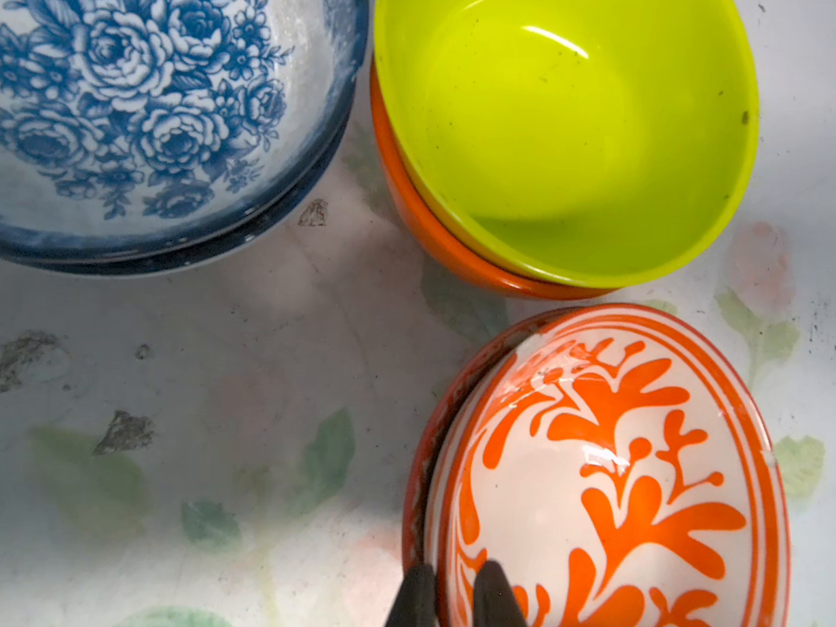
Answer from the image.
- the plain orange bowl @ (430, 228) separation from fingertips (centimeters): 8
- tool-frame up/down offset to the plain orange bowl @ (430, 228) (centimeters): 5 up
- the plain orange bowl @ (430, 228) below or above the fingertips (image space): above
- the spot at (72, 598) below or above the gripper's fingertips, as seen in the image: below
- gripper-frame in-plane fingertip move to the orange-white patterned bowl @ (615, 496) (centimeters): 5 right, then 3 down
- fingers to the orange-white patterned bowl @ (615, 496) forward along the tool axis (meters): 0.05
